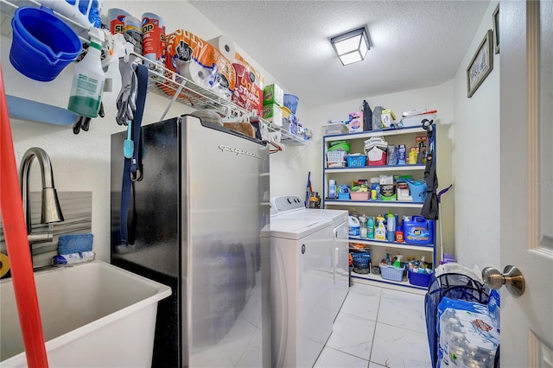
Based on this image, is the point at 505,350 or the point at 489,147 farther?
the point at 489,147

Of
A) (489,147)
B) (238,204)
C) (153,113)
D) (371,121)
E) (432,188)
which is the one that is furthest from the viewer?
(371,121)

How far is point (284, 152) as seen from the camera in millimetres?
2768

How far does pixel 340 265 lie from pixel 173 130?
1.97 m

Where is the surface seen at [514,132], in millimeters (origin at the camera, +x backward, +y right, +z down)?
(-567, 628, -136)

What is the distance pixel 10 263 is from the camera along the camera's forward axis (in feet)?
1.05

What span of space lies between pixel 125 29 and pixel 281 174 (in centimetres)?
192

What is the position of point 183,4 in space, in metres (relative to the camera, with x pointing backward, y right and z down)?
(-1.52, -0.66, -1.27)

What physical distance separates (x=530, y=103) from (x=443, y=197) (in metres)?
2.76

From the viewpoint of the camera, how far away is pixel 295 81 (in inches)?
107

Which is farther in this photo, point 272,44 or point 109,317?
point 272,44

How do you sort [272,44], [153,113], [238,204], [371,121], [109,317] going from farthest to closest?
[371,121] → [272,44] → [153,113] → [238,204] → [109,317]

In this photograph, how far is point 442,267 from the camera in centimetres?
186

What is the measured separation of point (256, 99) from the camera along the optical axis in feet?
5.59

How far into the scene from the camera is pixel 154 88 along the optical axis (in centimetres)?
127

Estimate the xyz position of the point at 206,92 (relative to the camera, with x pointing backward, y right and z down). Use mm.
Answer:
(-1278, -419, -542)

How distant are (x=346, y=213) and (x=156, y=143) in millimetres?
2024

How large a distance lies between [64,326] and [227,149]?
959mm

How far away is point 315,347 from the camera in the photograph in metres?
1.54

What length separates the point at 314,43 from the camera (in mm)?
1977

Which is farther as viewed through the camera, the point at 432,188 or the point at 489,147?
the point at 432,188

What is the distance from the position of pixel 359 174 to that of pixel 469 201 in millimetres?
1416

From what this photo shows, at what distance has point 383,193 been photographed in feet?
9.46
